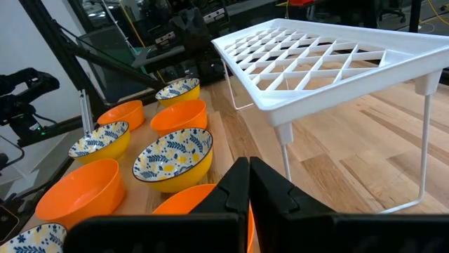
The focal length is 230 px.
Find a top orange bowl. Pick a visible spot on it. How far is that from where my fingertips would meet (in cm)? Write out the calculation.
Where the fingertips would meet: at (252, 165), depth ≈ 10.9 cm
Top orange bowl: at (135, 119), depth ≈ 60.4 cm
Forward = object depth - fingertip depth = 60.4 - 10.9 = 49.5 cm
Right of the fingertips ≈ -26.4 cm
Down from the fingertips ≈ -3.8 cm
Distance = √(forward² + right² + down²) = √(49.5² + (-26.4)² + (-3.8)²) = 56.2 cm
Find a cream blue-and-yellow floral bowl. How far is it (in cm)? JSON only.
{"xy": [172, 164], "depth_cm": 38.3}
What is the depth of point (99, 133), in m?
0.507
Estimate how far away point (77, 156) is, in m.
0.433
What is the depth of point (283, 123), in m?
0.149
